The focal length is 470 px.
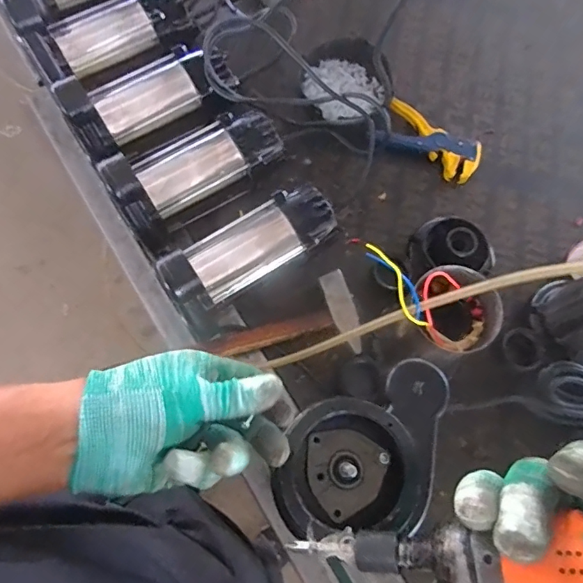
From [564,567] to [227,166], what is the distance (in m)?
0.547

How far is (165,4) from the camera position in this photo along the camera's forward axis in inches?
26.05

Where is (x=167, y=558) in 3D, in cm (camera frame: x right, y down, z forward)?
(-8.9, 19.1, 33.7)

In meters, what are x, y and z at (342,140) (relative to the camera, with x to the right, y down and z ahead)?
(0.076, -0.222, 0.694)

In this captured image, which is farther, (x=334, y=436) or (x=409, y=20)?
(x=409, y=20)

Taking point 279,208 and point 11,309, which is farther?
point 11,309

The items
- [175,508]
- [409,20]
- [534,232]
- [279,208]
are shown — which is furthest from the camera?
[409,20]

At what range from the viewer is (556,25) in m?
0.800

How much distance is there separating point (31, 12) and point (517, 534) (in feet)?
2.405

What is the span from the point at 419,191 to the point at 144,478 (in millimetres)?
561

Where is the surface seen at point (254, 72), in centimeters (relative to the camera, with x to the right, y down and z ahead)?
(-5.6, -33.6, 72.1)

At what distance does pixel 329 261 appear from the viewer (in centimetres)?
66.4

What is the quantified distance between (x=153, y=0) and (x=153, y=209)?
1.027 feet

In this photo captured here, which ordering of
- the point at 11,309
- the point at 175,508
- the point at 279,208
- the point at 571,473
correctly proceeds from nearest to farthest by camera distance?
the point at 571,473, the point at 175,508, the point at 279,208, the point at 11,309

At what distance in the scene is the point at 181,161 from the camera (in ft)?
2.008

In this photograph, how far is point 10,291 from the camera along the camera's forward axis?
1483 millimetres

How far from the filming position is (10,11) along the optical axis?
588mm

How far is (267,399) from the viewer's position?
31.4 centimetres

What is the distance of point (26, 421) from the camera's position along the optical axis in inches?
10.68

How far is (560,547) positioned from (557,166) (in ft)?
2.175

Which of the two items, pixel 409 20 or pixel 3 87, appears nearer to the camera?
pixel 409 20

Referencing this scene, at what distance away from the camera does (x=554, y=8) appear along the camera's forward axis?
2.652ft

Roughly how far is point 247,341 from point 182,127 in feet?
1.020
